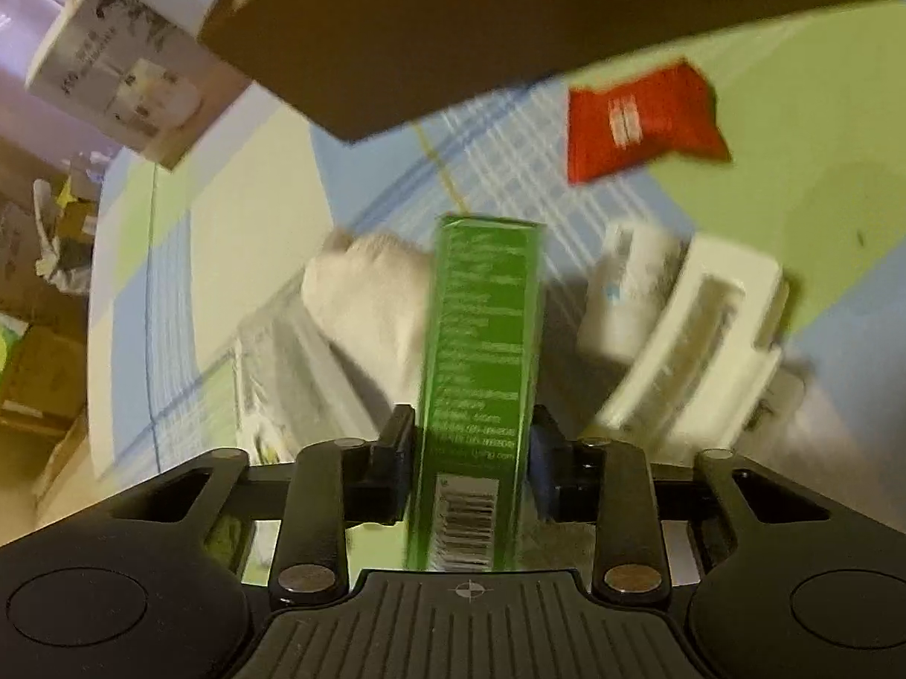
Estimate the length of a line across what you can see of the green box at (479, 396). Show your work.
True span ≈ 2.5 cm
Endpoints: (421, 390), (533, 402)
Span in the image = √((533 − 421)² + (402 − 390)²) = 113 px
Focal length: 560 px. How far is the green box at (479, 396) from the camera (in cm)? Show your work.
Distance = focal length × true span / span in the image = 560 × 2.5 / 113 = 12.4 cm
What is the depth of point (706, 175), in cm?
19.7
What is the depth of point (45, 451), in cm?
114.7
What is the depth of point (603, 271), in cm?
18.0
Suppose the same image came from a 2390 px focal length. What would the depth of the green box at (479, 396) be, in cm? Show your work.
Distance = focal length × true span / span in the image = 2390 × 2.5 / 113 = 52.9 cm
